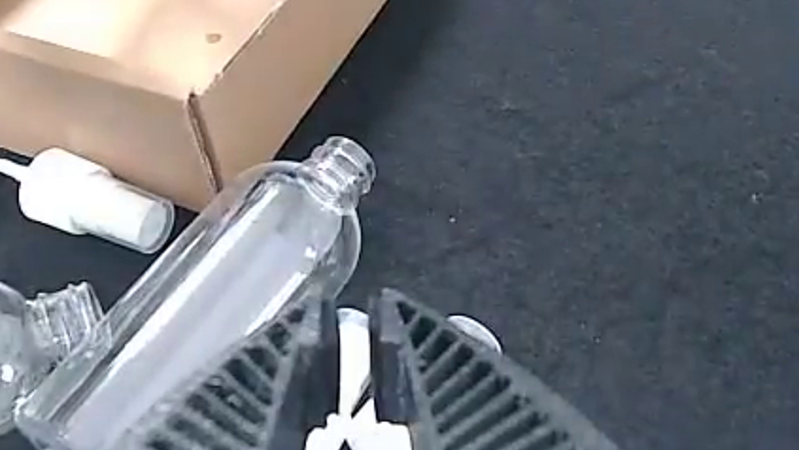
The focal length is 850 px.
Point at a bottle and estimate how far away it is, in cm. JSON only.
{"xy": [274, 241], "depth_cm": 21.0}
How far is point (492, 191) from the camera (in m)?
0.248
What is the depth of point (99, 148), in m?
0.238
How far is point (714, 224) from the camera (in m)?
0.238
